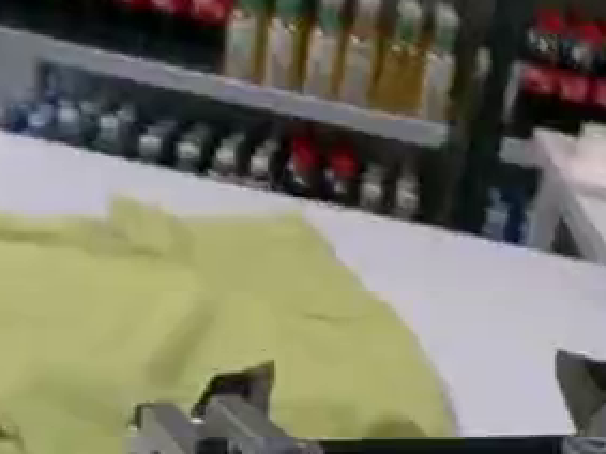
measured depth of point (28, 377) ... 33.8 cm.
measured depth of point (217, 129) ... 153.4 cm.
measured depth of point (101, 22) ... 135.3 cm.
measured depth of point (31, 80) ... 163.0 cm.
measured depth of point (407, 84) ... 129.1 cm.
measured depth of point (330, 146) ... 146.0 cm.
